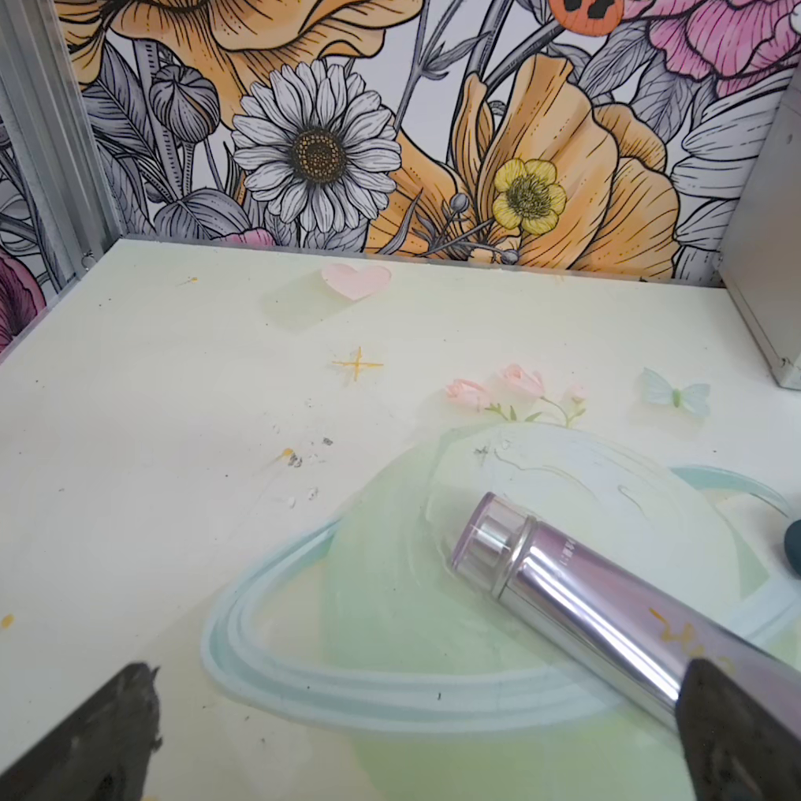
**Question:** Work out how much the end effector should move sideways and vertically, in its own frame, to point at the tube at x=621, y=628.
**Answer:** 6.7 centimetres right, then 6.2 centimetres down.

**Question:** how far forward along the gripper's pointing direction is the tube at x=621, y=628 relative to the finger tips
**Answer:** Approximately 6.8 centimetres.

